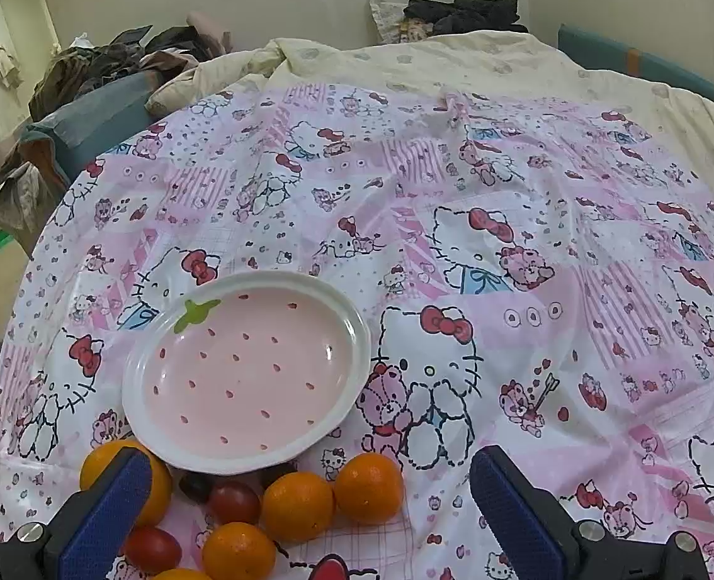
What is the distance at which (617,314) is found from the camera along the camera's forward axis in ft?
0.97

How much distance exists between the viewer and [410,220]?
42.7cm

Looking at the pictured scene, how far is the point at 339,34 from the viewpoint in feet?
4.52

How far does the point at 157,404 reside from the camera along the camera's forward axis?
0.873ft

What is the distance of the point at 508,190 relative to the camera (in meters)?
0.44

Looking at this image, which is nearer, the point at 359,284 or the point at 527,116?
the point at 359,284

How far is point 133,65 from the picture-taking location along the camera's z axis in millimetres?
720

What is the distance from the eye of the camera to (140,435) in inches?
8.93

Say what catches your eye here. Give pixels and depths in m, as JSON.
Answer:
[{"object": "cream quilt", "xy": [452, 60], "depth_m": 1.048}, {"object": "pink strawberry-pattern plate", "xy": [148, 426], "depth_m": 0.239}, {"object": "cloth", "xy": [546, 299], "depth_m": 0.319}]

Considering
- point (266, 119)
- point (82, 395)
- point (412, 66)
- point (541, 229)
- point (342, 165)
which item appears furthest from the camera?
point (412, 66)

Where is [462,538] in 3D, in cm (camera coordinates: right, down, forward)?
(6.5, 13.7, 18.2)

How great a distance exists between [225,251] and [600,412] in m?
0.40

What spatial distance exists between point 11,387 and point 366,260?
43.9cm

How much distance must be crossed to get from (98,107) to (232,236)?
40.7cm

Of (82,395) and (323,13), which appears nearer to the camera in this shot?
(82,395)

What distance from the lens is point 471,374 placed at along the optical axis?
271 millimetres

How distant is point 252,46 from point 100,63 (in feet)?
2.30

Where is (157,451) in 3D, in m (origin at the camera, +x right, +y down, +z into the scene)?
(-0.132, 0.105, 0.217)
